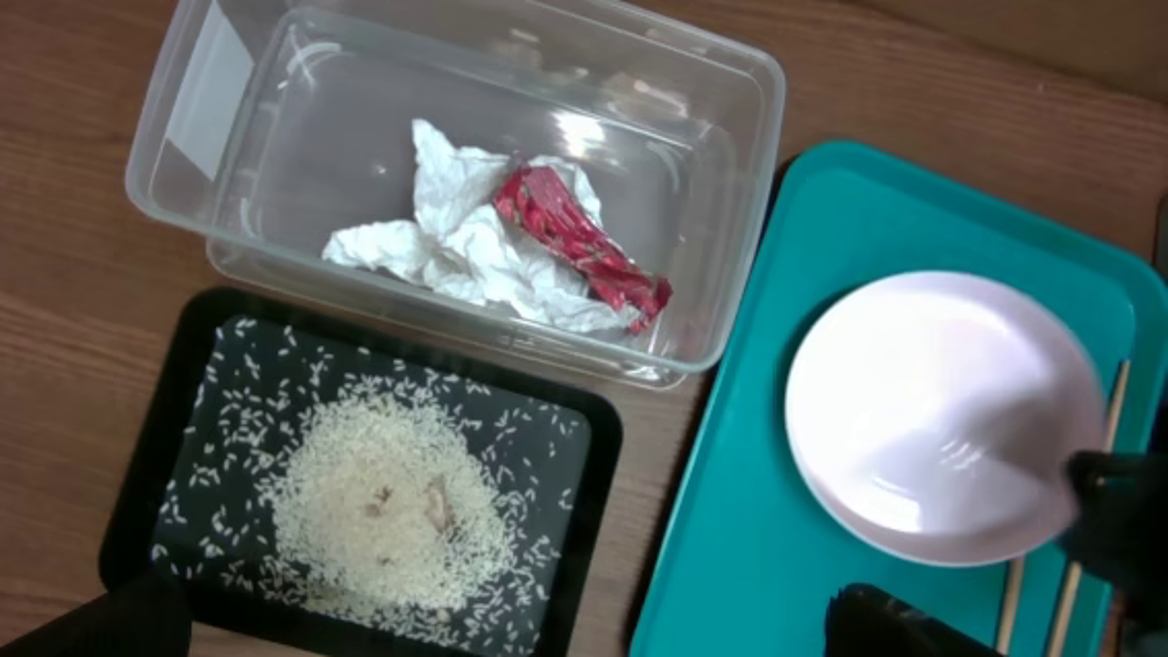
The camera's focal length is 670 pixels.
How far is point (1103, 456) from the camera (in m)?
0.379
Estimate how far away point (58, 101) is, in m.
0.431
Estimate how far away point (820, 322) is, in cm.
45.2
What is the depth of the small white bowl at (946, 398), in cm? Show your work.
Physical size ~ 19.9 cm
Opposite edges: (893, 552), (992, 281)
Size in the image = sqrt((992 - 893)**2 + (552 - 281)**2) = 289 px
Distance = focal length * physical size / size in the image = 670 * 19.9 / 289 = 46.1 cm
